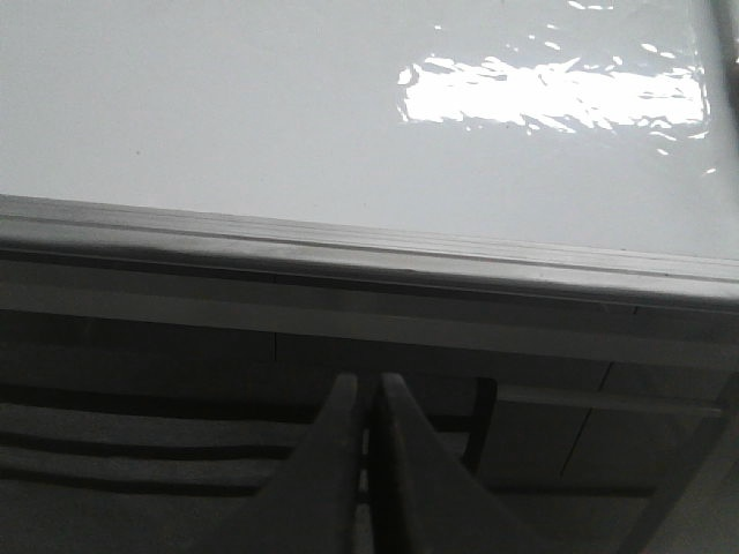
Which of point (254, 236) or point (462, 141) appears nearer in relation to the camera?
point (254, 236)

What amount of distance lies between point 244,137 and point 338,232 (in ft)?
0.196

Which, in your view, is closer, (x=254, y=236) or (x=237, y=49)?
(x=254, y=236)

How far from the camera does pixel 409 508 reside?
0.070 metres

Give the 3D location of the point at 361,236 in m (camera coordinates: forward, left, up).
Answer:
(0.240, 0.003, 0.008)

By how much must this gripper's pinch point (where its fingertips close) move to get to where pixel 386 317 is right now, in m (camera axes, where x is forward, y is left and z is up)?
(0.137, -0.008, 0.005)

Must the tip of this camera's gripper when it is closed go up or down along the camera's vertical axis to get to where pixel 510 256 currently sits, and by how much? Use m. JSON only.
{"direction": "up", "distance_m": 0.032}

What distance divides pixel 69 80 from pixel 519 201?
7.97 inches

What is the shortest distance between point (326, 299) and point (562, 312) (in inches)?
4.01

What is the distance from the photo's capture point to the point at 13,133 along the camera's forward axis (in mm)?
245

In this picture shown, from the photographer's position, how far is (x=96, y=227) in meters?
0.227

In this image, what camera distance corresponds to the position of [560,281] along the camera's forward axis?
23.5 centimetres

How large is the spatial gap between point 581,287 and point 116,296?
0.649 ft

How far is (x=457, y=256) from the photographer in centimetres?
23.9

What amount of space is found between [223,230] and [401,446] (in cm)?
16.4

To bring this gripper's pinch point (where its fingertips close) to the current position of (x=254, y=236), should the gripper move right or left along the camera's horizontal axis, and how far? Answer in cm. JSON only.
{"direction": "left", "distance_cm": 4.6}

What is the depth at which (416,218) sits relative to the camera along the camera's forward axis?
245mm

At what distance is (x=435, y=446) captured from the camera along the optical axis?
85 mm

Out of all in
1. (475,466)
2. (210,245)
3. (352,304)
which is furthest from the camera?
(475,466)

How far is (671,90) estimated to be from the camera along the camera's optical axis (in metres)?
0.257

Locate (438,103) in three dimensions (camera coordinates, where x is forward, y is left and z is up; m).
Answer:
(0.254, -0.030, 0.067)

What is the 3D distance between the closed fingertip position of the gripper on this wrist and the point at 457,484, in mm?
42

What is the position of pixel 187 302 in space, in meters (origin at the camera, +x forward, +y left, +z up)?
(0.251, 0.080, -0.022)

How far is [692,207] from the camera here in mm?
248

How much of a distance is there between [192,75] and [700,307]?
0.784ft

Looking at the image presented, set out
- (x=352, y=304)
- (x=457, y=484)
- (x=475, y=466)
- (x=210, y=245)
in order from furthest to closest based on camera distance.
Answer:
(x=475, y=466) → (x=352, y=304) → (x=210, y=245) → (x=457, y=484)

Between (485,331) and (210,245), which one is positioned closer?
(210,245)
